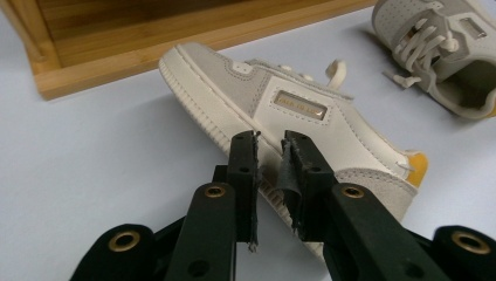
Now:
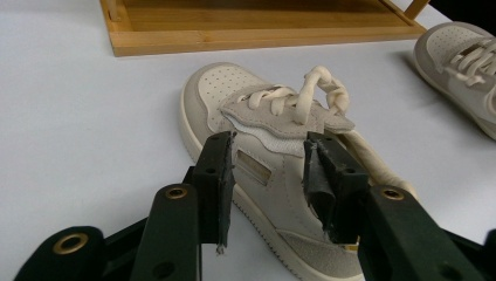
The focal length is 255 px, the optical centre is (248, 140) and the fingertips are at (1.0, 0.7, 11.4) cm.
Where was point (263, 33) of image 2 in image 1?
[210, 36]
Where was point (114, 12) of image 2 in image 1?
[35, 52]
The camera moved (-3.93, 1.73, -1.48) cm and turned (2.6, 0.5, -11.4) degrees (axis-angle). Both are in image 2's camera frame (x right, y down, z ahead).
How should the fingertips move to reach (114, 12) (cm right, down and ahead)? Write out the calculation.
Match in image 1: (35, 52)
Lens distortion: small
Without the rotation = (35, 52) rotated by (-2.6, -0.5, 11.4) degrees = (55, 24)
Parallax in x = 55 - 114 = -59 px
Pixels from centre = 55 - 248 = -193 px
Depth = (focal length * move right - pixels from centre * move ahead) / parallax = (255 * (-3.93) - (-193) * (-1.48)) / (-59) = (-1002.15 - 285.64) / (-59) = -1287.79 / (-59) = 21.8 cm
Right of the camera ≈ -11.6 cm
Down from the camera ≈ -11.1 cm
From the fingertips = (right, down, depth) - fingertips = (-11.6, -11.1, 21.8) - (1.0, 0.7, 11.4) = (-12.6, -11.8, 10.4) cm
Is that point where the fingertips would close? no
